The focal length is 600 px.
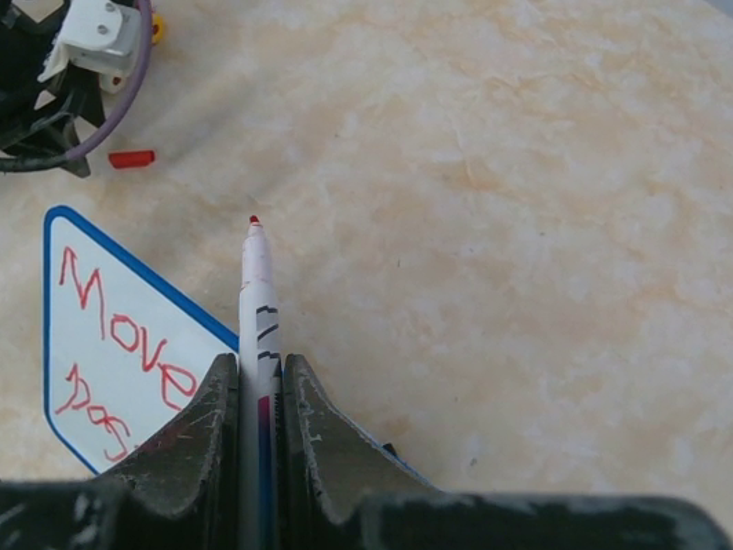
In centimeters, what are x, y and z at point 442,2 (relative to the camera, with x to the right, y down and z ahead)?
(6.8, -24.9, 56.0)

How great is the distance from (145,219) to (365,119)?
0.699 ft

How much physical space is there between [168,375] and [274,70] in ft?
1.108

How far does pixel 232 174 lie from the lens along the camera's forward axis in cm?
51.7

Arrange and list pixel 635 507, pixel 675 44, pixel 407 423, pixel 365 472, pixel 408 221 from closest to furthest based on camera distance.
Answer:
pixel 635 507, pixel 365 472, pixel 407 423, pixel 408 221, pixel 675 44

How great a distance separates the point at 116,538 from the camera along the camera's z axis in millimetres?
31

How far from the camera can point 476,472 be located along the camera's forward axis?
0.428m

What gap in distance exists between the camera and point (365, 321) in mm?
467

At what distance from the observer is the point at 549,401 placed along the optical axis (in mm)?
441

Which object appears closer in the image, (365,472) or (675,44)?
(365,472)

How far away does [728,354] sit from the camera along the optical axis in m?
0.446

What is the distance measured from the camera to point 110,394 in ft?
1.179

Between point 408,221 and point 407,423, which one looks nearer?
point 407,423

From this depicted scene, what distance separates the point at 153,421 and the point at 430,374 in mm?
205

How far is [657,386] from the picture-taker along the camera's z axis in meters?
0.441

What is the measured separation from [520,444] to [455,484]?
0.053 meters

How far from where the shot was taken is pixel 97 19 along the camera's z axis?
0.364m

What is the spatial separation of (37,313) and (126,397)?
197 millimetres

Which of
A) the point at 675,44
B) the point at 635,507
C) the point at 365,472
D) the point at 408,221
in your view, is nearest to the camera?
the point at 635,507

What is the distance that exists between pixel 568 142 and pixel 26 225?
1.569ft

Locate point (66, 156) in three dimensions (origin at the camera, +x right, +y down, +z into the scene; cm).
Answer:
(-22.0, -8.8, 41.3)

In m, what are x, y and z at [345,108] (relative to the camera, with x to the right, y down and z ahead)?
(-0.021, -0.147, 0.531)

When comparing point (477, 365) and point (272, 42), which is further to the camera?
point (272, 42)
